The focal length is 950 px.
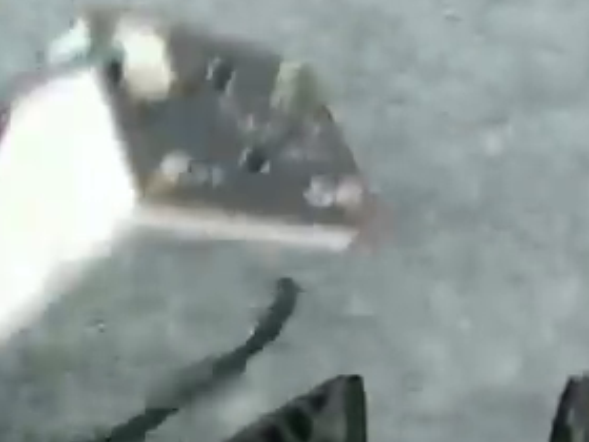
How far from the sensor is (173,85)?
0.14 meters

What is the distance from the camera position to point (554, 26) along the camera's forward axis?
27.1 cm

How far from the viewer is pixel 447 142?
0.831 ft

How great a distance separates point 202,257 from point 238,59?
0.324 feet

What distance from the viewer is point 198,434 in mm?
217

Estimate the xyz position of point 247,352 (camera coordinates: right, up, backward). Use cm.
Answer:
(-1.1, -3.1, -22.7)

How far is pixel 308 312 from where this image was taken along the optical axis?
0.23 m

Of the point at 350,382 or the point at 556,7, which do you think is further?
the point at 556,7

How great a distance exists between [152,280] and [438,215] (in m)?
0.07

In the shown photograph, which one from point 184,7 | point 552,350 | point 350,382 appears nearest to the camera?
point 350,382

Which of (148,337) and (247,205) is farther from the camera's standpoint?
(148,337)

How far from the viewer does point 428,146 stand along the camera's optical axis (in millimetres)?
253

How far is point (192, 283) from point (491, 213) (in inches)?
3.04

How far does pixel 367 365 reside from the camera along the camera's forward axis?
0.730 ft

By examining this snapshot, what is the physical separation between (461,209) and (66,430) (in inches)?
4.25

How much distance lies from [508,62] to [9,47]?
0.14 metres

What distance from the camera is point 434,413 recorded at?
21.5 centimetres

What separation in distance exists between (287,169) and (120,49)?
2.8 cm

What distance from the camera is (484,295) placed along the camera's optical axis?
23.0cm

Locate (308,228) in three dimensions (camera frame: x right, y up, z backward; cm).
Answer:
(0.2, -0.1, -14.0)

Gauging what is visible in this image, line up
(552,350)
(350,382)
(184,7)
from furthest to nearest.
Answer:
(184,7) → (552,350) → (350,382)

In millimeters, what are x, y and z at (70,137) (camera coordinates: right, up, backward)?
(-30, 11, -135)

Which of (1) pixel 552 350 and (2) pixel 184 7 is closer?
(1) pixel 552 350
